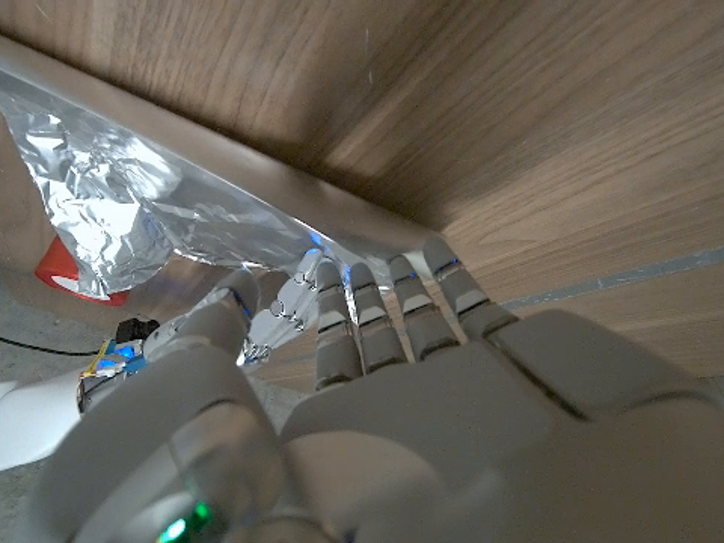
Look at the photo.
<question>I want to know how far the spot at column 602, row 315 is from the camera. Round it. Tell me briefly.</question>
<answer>Maybe 33 cm.</answer>
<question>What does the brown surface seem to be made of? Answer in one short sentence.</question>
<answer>It seems to be made of wood or a wood-look laminate.</answer>
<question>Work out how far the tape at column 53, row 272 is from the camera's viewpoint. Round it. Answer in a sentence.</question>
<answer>The camera is 34 cm from the tape at column 53, row 272.</answer>
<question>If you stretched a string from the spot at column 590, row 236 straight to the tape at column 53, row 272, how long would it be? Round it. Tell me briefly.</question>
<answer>roughly 50 cm</answer>
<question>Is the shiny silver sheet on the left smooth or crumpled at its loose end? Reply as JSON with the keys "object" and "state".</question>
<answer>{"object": "shiny silver sheet", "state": "crumpled"}</answer>
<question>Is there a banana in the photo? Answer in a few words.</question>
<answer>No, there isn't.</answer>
